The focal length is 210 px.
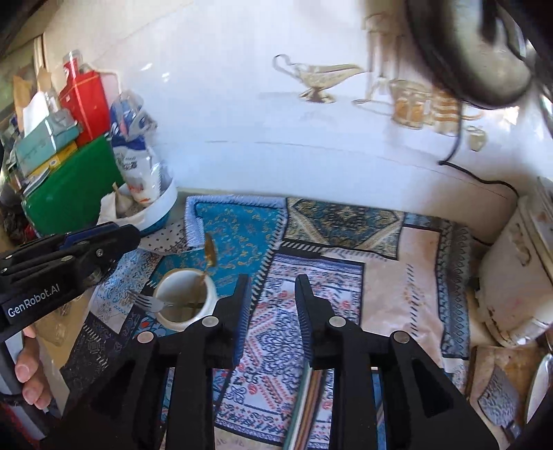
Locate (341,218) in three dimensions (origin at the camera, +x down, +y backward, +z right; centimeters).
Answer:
(-1.9, -40.0, 13.7)

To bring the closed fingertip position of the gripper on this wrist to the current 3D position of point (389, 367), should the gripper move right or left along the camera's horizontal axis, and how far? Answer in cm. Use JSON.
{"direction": "right", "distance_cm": 4.3}

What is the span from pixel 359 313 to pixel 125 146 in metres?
0.50

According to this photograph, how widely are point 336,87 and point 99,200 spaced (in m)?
0.57

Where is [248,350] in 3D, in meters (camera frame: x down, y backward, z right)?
(0.178, -0.277, -0.032)

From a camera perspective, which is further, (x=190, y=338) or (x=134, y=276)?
(x=134, y=276)

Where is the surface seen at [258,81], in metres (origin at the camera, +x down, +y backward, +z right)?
(-0.230, -0.276, -0.019)

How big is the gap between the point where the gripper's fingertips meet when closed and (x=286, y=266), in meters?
0.25

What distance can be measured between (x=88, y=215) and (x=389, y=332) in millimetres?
679

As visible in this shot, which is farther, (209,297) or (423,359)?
(209,297)

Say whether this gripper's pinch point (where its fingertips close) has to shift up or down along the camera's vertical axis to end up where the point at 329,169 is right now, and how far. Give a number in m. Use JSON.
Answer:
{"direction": "up", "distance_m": 0.141}

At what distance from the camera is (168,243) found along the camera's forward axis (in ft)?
1.38

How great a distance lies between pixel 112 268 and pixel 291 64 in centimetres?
49.9

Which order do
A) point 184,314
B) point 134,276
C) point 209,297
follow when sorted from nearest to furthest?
1. point 209,297
2. point 184,314
3. point 134,276

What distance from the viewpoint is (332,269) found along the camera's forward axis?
364 mm

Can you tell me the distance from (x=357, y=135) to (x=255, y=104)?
172 millimetres

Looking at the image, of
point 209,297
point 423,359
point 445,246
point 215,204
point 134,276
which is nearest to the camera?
point 423,359

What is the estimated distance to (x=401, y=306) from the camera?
0.29m

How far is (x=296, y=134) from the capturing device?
1.075ft

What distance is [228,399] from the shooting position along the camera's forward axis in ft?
0.74

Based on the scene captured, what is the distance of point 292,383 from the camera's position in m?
0.24

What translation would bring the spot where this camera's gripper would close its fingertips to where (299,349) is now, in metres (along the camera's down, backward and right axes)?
(0.139, -0.145, 0.041)

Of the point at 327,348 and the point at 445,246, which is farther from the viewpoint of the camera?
the point at 445,246

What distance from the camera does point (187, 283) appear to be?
275mm

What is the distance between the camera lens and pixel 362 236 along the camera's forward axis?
0.40 meters

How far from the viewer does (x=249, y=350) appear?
27.6 cm

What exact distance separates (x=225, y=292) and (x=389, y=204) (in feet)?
1.12
